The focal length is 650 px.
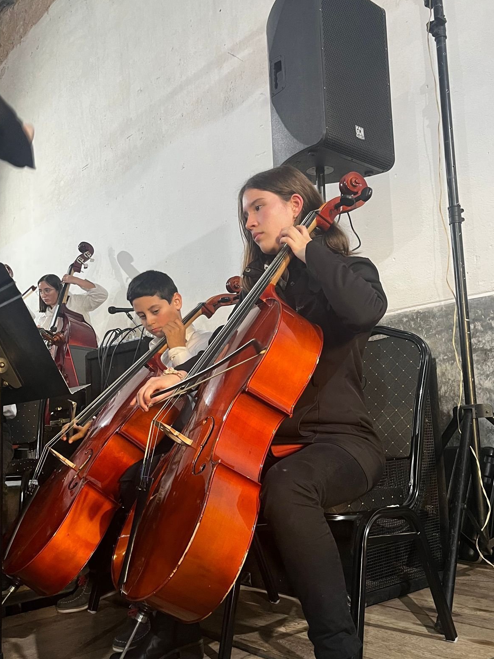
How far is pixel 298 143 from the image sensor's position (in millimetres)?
2270

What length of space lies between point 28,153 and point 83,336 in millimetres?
2999

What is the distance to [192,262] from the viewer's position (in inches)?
158

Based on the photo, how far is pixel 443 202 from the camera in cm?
261

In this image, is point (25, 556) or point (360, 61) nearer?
point (25, 556)

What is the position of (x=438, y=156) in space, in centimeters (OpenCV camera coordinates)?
(77, -69, 266)

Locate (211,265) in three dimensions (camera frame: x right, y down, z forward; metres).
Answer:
(-0.21, -0.37, 3.86)

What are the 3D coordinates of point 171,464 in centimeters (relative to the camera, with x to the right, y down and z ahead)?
(-15, 26, 126)

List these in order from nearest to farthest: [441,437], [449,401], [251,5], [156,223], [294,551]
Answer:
[294,551] < [441,437] < [449,401] < [251,5] < [156,223]

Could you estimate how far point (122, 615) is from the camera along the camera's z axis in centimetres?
190

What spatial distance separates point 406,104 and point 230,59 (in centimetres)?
141

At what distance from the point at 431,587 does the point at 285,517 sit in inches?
21.0

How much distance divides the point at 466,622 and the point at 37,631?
3.80 feet

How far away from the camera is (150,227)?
4.41m

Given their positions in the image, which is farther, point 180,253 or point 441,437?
point 180,253

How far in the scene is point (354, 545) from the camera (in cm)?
132

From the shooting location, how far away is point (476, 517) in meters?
2.02

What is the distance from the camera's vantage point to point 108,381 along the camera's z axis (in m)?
3.11

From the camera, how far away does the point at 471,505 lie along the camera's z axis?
6.83 feet

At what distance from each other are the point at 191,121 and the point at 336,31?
6.39 ft

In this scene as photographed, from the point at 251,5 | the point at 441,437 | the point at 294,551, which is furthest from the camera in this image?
the point at 251,5

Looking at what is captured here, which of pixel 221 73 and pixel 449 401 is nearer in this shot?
pixel 449 401

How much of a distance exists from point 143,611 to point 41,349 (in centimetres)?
61
